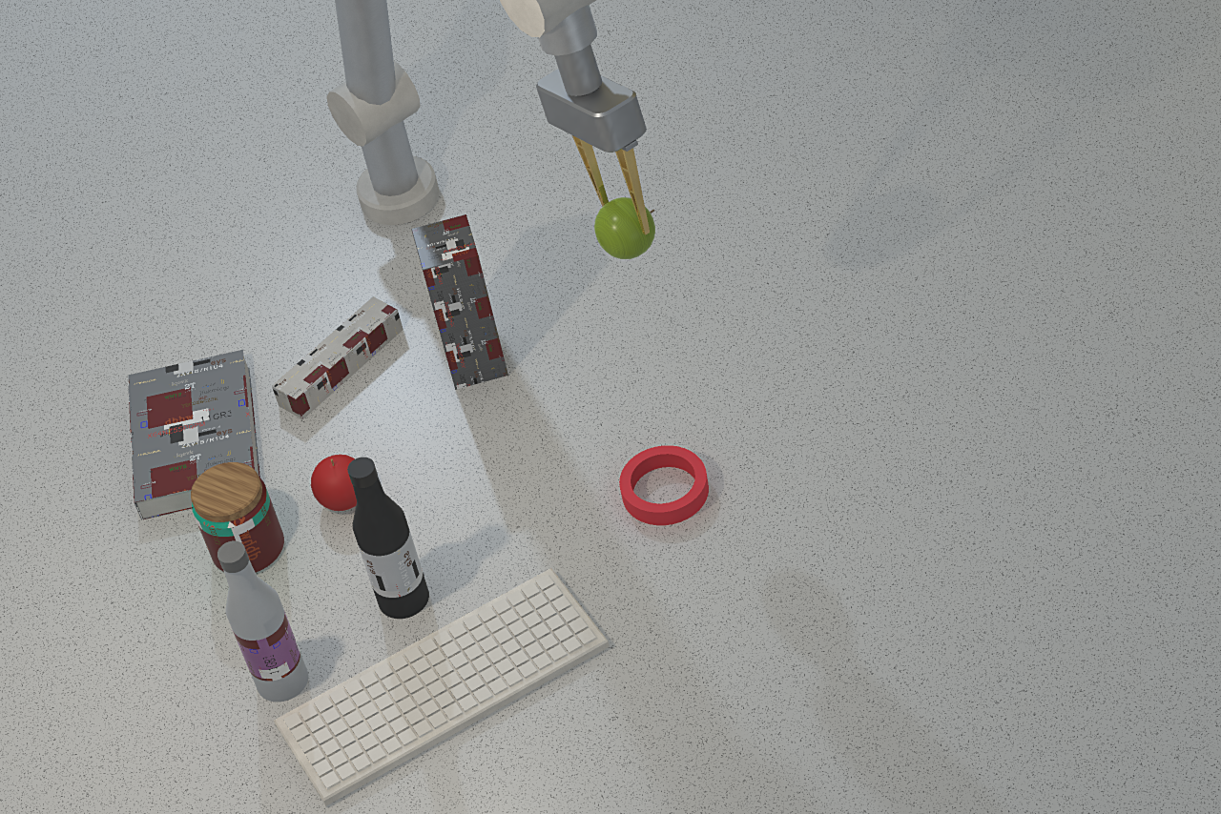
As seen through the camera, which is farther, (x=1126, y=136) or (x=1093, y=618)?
(x=1126, y=136)

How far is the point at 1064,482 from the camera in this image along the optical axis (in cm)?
284.9

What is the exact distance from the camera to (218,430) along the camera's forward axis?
3.04 metres

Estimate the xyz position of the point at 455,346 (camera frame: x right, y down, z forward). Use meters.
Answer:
(-0.188, -0.073, 3.029)

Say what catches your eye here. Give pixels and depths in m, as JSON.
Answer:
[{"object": "bottle", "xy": [261, 628], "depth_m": 2.699}]

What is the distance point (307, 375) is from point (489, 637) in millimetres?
478

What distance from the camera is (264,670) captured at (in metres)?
2.75

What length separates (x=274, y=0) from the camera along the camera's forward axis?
12.031 ft

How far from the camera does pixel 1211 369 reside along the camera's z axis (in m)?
2.93

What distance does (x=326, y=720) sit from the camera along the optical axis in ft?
9.01

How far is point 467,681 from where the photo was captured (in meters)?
2.75

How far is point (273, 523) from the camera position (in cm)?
290.5

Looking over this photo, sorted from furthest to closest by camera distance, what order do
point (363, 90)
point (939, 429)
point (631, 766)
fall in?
1. point (363, 90)
2. point (939, 429)
3. point (631, 766)

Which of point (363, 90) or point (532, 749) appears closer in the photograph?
point (532, 749)

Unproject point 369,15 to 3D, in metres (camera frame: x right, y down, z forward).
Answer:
(-0.292, -0.475, 3.031)

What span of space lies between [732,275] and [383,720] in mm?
768

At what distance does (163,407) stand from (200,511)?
272 mm

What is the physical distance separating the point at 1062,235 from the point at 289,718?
3.713 feet
